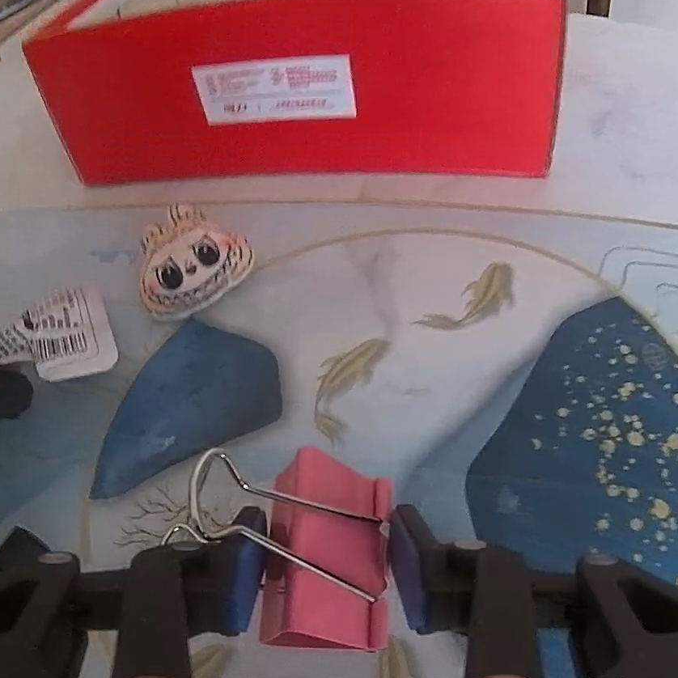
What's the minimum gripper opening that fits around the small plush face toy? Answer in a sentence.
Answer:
The span of the small plush face toy from edge to edge is 4.7 cm.
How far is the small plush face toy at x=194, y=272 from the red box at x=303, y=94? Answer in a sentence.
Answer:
The real-world distance between the small plush face toy and the red box is approximately 10.5 cm.
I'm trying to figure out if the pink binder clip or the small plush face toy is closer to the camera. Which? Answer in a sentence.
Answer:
Between the pink binder clip and the small plush face toy, the one closer to the camera is the pink binder clip.
